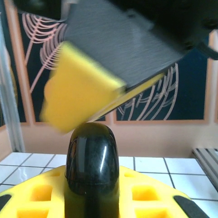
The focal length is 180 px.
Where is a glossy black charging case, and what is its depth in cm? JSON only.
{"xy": [91, 163], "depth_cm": 6.4}
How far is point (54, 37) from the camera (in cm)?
66.7
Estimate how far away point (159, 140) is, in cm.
67.8
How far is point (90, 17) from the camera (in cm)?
7.7
